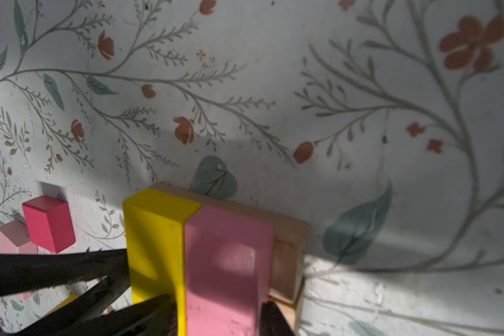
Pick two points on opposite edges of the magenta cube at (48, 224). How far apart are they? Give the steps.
Physical size ≈ 3.2 cm
Edge pixels: (27, 229), (71, 219)
Size in pixels = sqrt((71 - 27)^2 + (229 - 219)^2) = 45 px
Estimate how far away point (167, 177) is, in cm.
13.5
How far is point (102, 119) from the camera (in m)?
0.147
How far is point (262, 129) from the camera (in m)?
0.104
